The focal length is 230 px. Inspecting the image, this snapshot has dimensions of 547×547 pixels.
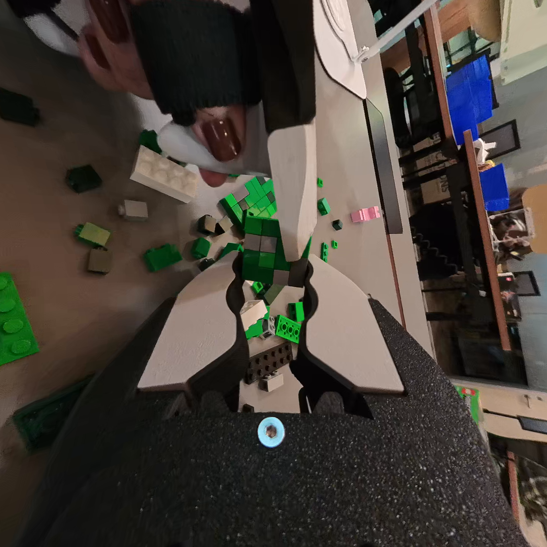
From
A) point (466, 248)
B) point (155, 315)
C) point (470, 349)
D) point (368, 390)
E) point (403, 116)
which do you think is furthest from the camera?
point (470, 349)

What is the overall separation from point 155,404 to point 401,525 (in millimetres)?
55

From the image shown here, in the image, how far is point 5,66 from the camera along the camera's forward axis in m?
0.093

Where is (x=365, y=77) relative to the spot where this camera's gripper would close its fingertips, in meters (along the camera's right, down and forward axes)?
(0.175, -0.361, 0.292)

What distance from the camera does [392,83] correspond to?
1791mm

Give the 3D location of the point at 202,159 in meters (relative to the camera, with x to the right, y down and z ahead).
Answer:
(-0.028, -0.045, 0.090)

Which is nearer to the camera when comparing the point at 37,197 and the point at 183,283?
the point at 37,197

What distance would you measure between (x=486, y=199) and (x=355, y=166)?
1.592m

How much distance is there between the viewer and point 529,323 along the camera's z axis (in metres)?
2.732

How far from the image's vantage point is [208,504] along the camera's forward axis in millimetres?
40

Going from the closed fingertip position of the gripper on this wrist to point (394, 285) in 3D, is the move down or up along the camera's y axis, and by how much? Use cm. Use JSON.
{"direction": "down", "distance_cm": 3.1}

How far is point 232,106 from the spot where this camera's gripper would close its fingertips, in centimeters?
8.3

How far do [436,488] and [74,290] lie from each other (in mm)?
134

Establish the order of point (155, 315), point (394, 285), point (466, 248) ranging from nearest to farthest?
point (155, 315), point (394, 285), point (466, 248)

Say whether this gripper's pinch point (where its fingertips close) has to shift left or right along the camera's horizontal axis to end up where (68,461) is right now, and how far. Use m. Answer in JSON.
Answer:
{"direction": "left", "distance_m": 0.043}

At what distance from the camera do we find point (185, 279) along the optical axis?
0.137 metres

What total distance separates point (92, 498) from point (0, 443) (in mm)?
78

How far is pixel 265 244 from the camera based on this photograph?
4.37 inches

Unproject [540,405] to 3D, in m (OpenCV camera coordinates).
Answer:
(3.221, 1.596, 2.773)

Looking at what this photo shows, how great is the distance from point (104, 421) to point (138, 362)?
0.016 m

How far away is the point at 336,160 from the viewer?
11.90 inches

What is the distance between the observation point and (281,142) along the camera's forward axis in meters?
0.073

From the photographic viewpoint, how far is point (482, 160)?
1428 millimetres

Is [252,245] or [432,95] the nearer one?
[252,245]

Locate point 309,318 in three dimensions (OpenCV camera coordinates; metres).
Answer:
(0.013, 0.016, 0.083)

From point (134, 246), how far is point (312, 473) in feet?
0.398

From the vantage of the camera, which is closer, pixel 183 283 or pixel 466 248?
pixel 183 283
